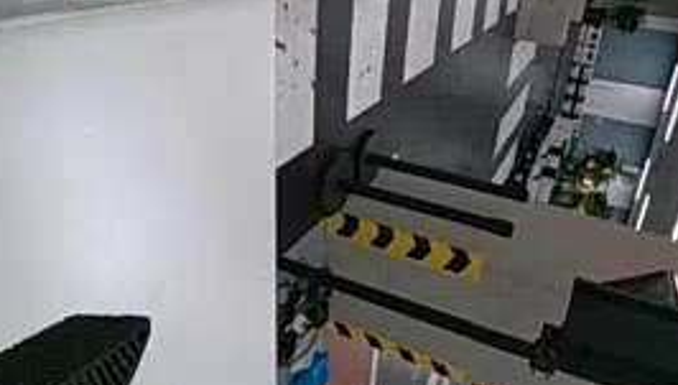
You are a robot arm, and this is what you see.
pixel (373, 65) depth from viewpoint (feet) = 9.3
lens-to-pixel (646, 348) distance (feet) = 5.2
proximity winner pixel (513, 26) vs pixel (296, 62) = pixel (296, 62)
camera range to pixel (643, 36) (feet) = 44.0
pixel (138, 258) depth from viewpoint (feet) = 1.8
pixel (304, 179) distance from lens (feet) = 8.2
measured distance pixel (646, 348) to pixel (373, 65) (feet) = 6.0
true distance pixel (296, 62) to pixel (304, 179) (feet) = 1.9
